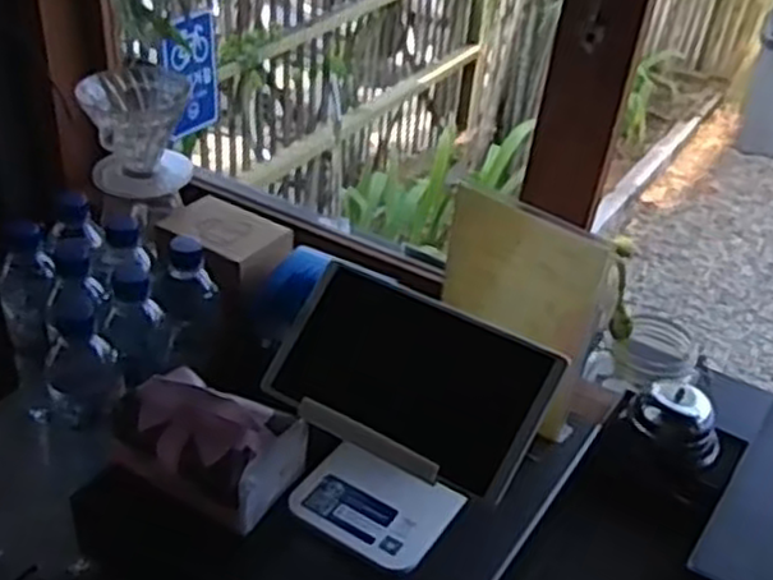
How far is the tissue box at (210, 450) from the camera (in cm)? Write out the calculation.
Edge pixels: (125, 396), (289, 487)
True size ≈ 15.5 cm
Apparent size = √((289 − 125)² + (487 − 396)²) = 188 px
Focal length ≈ 880 px
Distance from the camera = focal length × true size ÷ apparent size = 880 × 15.5 ÷ 188 = 72.6 cm
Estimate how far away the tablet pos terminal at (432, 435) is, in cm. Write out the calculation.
Edge pixels: (264, 372), (511, 484)
True size ≈ 21.8 cm
Apparent size = √((511 − 264)² + (484 − 372)²) = 271 px
Distance from the camera = focal length × true size ÷ apparent size = 880 × 21.8 ÷ 271 = 70.8 cm
